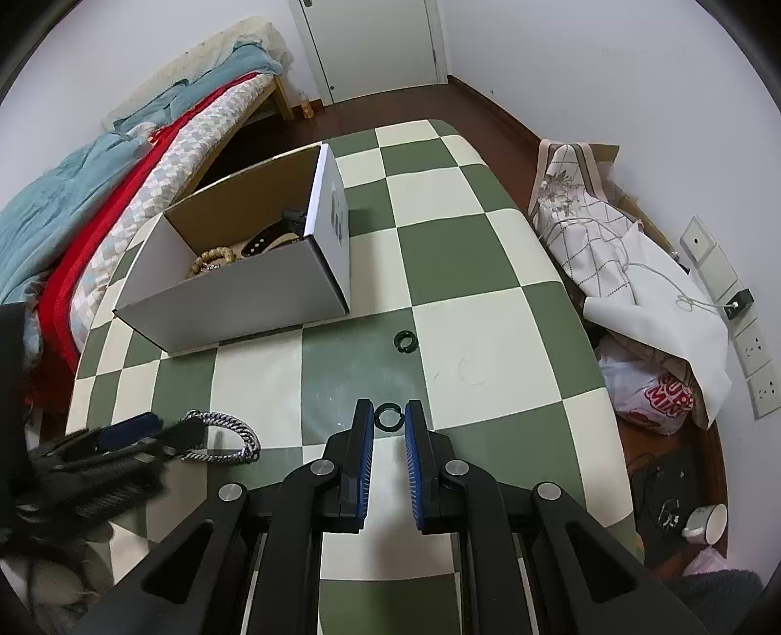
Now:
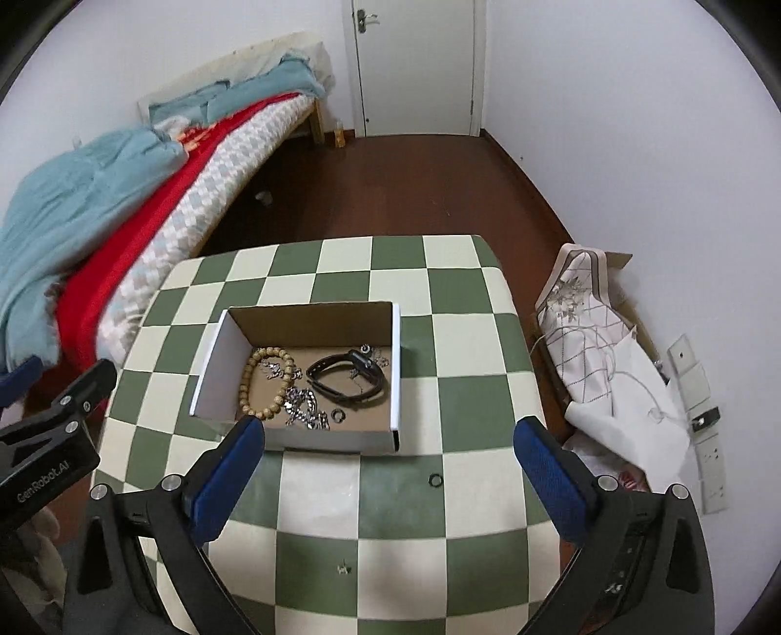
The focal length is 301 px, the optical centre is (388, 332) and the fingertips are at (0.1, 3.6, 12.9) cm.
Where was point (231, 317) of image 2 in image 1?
[165, 219]
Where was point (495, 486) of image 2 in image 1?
[497, 341]
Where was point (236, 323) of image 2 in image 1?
[172, 224]
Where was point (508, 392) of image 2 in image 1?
[492, 231]
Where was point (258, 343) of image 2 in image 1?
[200, 247]
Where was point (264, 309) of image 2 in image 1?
[194, 198]
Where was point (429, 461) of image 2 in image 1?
[395, 319]
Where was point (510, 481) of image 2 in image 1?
[519, 335]
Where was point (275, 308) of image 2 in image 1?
[204, 192]
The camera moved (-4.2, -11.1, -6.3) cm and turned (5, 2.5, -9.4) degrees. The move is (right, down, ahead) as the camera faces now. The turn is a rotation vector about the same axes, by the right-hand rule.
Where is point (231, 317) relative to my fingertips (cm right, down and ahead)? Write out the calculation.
Same point in image 1: (165, 219)
Lens distortion: too large to triangulate
Depth by eye ≈ 29.0 cm
Right of the camera ≈ -16.8 cm
Down from the camera ≈ -1.5 cm
From the fingertips = (right, down, depth) - fingertips = (-16.8, -1.5, 29.0) - (0.1, 3.6, 12.9) = (-16.9, -5.1, 16.1) cm
Would closing now pinch that exact spot? no
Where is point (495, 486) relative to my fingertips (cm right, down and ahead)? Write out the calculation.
Same point in image 1: (497, 341)
Lens distortion: too large to triangulate
Depth by eye ≈ 23.9 cm
Right of the camera ≈ 9.8 cm
Down from the camera ≈ 14.2 cm
From the fingertips = (right, down, depth) - fingertips = (9.8, 14.2, 23.9) - (0.1, 3.6, 12.9) = (9.7, 10.6, 11.0) cm
Would closing now pinch that exact spot? no
